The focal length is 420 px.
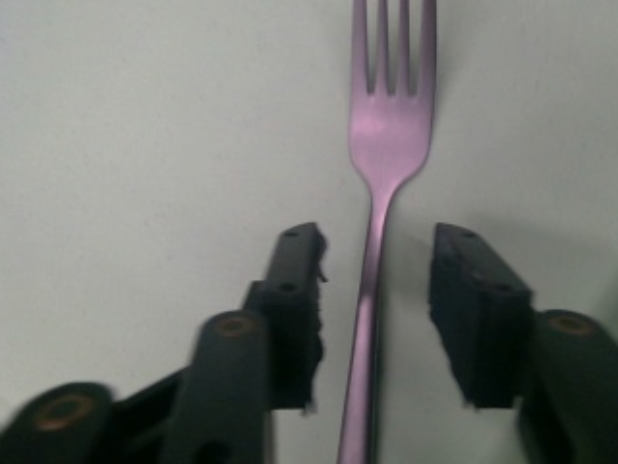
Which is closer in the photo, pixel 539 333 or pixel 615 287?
pixel 539 333

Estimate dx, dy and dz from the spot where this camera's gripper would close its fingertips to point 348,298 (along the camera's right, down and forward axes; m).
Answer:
(-0.004, 0.012, 0.020)

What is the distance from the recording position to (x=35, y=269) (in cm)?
17.2

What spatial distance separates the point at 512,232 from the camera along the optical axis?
0.375 feet

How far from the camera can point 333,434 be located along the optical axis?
13.5cm

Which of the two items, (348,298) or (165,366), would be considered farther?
(165,366)

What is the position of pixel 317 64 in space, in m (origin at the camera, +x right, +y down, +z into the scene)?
(0.003, -0.052, 0.131)

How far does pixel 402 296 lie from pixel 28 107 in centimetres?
16.0

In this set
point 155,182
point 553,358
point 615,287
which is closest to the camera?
point 553,358

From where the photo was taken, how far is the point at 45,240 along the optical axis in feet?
0.56

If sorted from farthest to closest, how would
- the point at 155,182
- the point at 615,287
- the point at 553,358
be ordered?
1. the point at 155,182
2. the point at 615,287
3. the point at 553,358

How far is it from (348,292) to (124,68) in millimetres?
113

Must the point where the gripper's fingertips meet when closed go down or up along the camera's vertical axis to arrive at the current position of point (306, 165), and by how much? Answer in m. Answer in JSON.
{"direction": "up", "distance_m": 0.030}

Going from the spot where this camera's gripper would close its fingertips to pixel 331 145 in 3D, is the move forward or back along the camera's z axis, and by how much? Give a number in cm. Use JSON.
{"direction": "forward", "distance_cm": 2.0}

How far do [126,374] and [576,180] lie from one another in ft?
0.54

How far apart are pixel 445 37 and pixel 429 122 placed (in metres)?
0.03

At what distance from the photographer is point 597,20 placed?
10.5 centimetres

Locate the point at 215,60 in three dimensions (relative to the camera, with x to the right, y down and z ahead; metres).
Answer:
(-0.031, -0.057, 0.143)

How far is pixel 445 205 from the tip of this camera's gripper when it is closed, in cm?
2.9

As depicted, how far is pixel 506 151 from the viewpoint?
4.49 inches

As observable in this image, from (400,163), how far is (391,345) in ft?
0.18

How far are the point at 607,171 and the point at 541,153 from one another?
17mm

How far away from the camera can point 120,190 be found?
15.8cm

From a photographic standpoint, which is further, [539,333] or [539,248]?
[539,248]

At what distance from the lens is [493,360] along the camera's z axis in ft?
0.23

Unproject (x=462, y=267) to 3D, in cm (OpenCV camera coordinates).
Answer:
(2.9, 0.7, 7.6)

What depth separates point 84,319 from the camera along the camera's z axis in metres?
0.17
